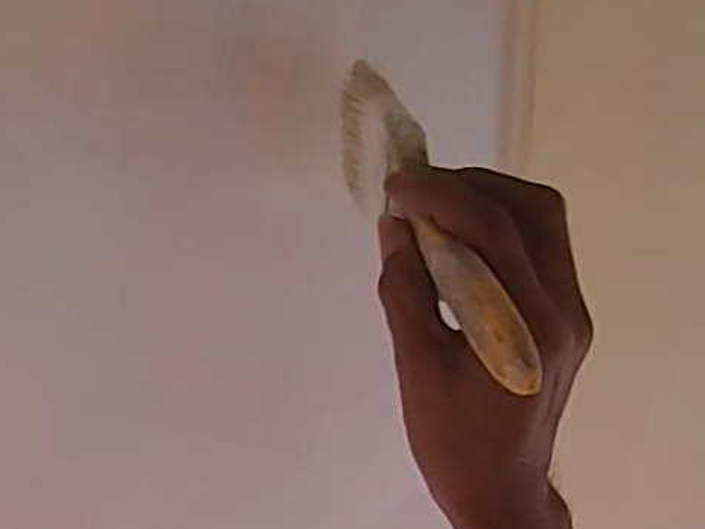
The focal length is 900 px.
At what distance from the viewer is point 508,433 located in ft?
1.086

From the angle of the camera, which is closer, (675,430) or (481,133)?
(481,133)

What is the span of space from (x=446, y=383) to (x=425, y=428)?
0.022m

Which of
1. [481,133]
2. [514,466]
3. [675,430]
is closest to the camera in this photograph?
[514,466]

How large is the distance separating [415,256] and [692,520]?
61.1cm

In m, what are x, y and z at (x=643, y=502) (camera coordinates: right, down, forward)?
(0.259, 0.211, 0.789)

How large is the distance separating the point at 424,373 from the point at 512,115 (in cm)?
22.8

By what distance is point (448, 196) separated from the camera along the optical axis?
334 millimetres

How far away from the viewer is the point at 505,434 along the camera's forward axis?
332 mm

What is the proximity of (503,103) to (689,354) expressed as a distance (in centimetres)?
34.8

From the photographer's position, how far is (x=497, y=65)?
1.678ft

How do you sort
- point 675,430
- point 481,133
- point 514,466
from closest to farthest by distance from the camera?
point 514,466 < point 481,133 < point 675,430

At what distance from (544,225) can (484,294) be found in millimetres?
62

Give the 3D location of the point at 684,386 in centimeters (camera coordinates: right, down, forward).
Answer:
(28.3, 10.4, 75.8)

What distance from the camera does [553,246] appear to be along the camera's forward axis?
345 millimetres

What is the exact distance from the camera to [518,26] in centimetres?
50.4

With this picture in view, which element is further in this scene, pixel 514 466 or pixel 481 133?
pixel 481 133

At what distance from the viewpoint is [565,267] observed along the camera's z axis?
34.5 centimetres

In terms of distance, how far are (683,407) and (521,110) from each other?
0.375 m

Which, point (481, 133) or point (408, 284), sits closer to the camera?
point (408, 284)

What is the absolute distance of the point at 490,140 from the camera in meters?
0.523

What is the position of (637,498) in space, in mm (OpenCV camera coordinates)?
(252, 205, 782)

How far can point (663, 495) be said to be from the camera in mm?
795
